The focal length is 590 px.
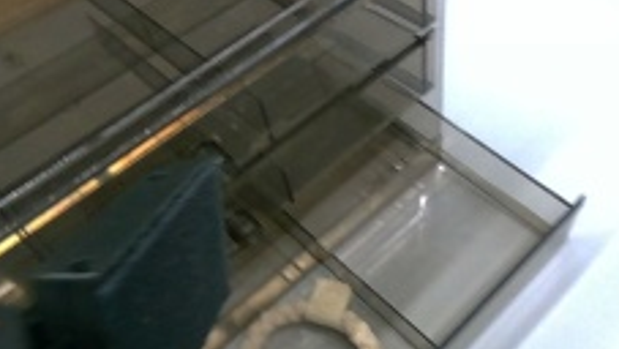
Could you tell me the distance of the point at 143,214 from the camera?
3.51 inches

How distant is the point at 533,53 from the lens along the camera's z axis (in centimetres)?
30.8

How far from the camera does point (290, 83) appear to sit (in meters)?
0.18

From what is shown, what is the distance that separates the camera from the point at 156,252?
85 mm

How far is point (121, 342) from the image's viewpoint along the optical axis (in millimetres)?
76

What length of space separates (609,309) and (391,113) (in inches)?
4.53

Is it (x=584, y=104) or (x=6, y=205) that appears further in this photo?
(x=584, y=104)

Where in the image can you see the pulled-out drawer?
(503, 249)

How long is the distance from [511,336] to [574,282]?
0.04m

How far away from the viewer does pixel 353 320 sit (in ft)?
0.72

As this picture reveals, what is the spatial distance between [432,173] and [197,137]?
127 mm

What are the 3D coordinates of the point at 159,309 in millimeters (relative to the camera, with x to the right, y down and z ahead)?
(-20, 19, 85)

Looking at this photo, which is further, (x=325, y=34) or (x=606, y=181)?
(x=606, y=181)

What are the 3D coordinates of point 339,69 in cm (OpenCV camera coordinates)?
(1.1, -3.4, 19.9)

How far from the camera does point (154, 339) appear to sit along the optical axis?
8.3 centimetres

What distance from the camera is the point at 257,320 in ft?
0.76

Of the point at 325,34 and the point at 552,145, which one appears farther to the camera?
the point at 552,145
